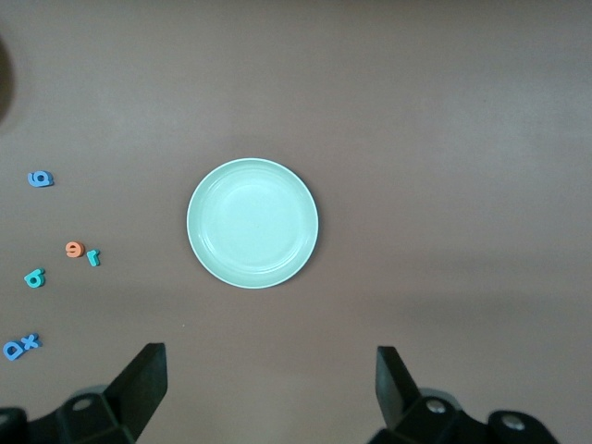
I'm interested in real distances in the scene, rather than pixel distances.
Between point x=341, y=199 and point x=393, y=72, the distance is 0.20 m.
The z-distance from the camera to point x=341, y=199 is 0.55 m.
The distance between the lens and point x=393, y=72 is 0.52 m.
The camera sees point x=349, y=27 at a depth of 0.52 m.
